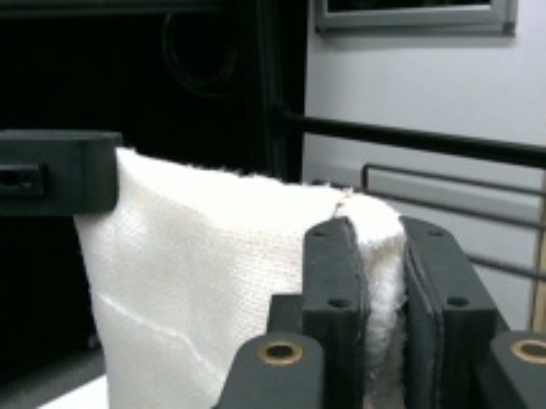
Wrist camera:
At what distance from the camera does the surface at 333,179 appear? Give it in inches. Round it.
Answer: Somewhere near 73 inches.
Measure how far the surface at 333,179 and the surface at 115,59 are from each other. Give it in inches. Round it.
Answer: ~31 inches
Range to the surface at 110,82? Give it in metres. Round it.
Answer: It's roughly 1.45 metres from the lens.
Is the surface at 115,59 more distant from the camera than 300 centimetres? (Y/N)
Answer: N
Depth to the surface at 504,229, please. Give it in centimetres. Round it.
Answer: Its depth is about 145 centimetres.
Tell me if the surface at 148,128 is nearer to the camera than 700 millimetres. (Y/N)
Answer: N
